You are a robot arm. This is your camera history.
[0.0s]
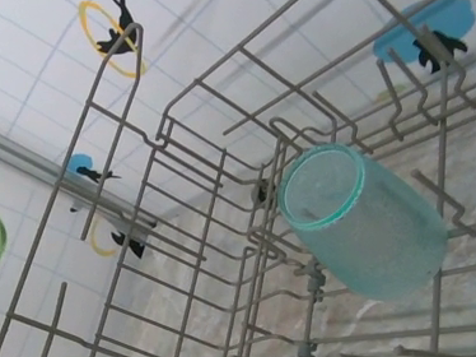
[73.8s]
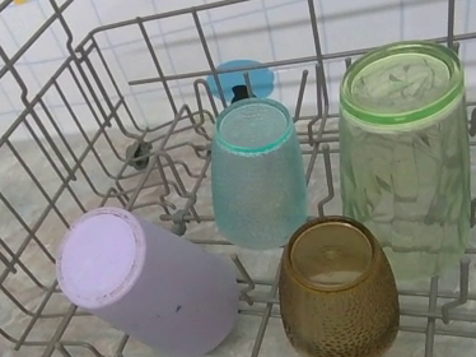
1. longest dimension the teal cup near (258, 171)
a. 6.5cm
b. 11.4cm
b
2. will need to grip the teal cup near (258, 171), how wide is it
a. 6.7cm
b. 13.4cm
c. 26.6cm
a
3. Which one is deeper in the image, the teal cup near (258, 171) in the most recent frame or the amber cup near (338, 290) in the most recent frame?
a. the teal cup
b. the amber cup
a
